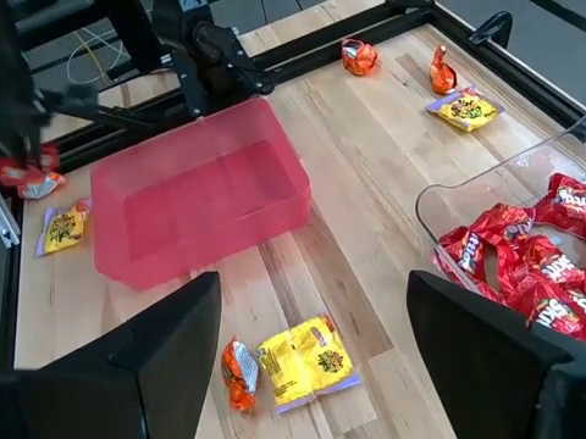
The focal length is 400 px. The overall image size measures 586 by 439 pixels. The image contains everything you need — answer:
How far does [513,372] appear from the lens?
66 millimetres

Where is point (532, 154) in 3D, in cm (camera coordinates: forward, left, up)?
(48.1, -28.8, 7.9)

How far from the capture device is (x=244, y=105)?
536 mm

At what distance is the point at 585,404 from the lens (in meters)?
0.05

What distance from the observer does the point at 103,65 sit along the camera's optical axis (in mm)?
2379

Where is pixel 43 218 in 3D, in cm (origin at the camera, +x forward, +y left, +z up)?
(57.3, 37.0, 0.1)

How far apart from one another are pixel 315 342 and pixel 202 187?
27.4 cm

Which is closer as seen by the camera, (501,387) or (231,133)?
(501,387)

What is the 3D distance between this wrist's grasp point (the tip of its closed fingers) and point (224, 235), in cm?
34.5

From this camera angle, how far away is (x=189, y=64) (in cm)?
68.3

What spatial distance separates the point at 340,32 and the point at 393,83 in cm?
15.9

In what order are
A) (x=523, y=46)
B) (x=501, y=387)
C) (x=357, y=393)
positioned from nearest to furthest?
(x=501, y=387) < (x=357, y=393) < (x=523, y=46)

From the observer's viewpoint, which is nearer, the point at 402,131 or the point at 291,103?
the point at 402,131

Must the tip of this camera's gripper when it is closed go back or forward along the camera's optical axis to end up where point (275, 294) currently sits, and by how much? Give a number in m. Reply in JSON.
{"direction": "forward", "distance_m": 0.331}

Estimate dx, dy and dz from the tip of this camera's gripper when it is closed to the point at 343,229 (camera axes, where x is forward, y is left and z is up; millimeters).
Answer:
(362, -52, 6)

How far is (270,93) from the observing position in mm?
641

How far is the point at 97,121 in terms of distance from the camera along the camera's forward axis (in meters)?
0.58

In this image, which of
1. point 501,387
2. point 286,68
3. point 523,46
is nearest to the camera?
point 501,387

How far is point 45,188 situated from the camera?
23.36 inches

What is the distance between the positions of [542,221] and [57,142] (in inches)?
27.50

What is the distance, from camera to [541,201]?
42.9 centimetres

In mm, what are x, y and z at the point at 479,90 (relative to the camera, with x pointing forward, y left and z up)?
(557, -259, 180)

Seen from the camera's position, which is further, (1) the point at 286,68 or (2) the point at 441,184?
(1) the point at 286,68

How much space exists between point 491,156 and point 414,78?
18.2 centimetres

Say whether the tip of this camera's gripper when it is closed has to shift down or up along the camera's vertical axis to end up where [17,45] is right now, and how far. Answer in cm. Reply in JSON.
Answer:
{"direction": "up", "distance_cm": 19.5}

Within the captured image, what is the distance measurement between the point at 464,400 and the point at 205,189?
50.0 cm

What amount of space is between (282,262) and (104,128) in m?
0.40
